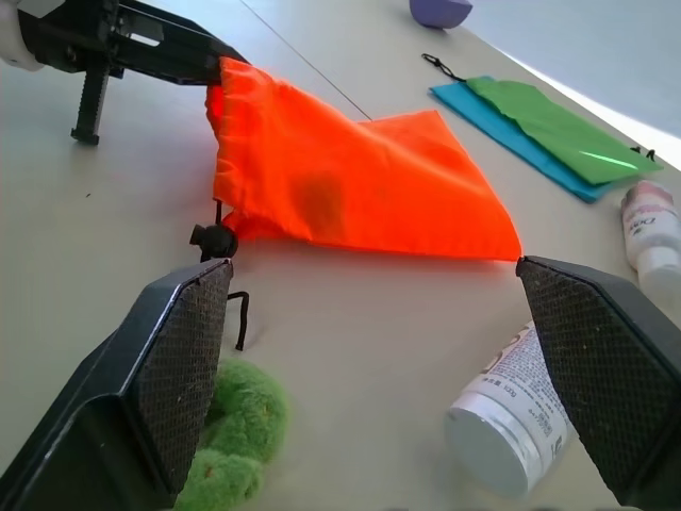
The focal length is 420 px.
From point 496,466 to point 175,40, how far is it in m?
0.258

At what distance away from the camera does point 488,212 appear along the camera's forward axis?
0.272 metres

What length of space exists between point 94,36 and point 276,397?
0.650ft

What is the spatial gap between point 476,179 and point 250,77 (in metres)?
0.160

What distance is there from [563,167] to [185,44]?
14.25 inches

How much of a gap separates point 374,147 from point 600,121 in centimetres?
46.0

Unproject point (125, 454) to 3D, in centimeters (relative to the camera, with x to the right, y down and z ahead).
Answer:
(-2.9, 2.8, 5.9)

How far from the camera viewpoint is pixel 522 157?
415mm

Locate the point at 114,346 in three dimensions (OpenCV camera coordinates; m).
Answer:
(-0.032, 0.013, 0.062)

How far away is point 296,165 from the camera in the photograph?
232 millimetres

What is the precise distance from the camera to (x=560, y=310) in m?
0.084

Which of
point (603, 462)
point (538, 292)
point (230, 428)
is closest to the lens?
point (603, 462)

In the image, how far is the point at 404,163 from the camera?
0.865ft

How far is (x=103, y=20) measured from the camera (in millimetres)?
213

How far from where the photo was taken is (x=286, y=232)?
21.5 centimetres

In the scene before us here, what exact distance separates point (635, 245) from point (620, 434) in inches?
12.63

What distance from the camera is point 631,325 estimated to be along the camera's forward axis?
66mm

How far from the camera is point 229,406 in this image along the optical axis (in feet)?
0.470

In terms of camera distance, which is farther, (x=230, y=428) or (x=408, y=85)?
(x=408, y=85)

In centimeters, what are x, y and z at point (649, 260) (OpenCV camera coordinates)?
(22.7, 0.4, 30.7)

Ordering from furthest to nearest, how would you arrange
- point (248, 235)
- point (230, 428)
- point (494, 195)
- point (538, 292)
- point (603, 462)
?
point (494, 195) → point (248, 235) → point (230, 428) → point (538, 292) → point (603, 462)

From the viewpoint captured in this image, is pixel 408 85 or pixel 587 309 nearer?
pixel 587 309

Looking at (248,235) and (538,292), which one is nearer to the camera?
(538,292)
